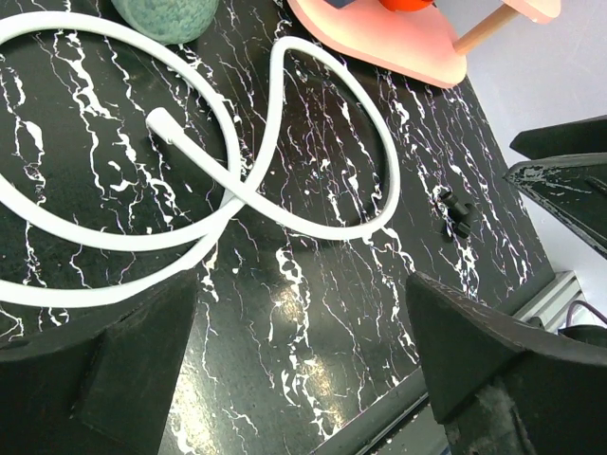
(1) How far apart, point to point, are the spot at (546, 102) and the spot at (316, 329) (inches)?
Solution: about 25.8 inches
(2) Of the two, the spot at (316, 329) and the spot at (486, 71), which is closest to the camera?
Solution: the spot at (316, 329)
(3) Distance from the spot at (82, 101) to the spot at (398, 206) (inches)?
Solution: about 15.8 inches
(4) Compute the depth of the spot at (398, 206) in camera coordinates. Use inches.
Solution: about 20.9 inches
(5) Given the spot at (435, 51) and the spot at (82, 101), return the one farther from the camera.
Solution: the spot at (435, 51)
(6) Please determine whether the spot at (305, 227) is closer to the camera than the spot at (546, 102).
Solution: yes
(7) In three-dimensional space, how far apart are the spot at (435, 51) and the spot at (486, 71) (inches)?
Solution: about 7.5 inches
